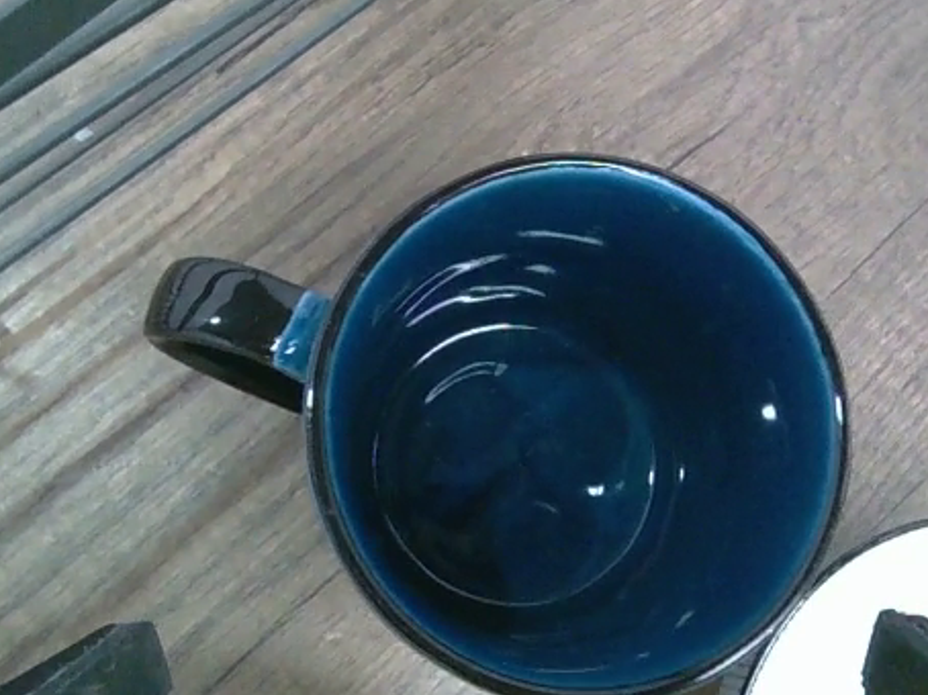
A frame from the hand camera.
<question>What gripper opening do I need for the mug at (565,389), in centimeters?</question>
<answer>8.7 centimeters.</answer>
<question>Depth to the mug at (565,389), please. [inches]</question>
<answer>8.2 inches.</answer>
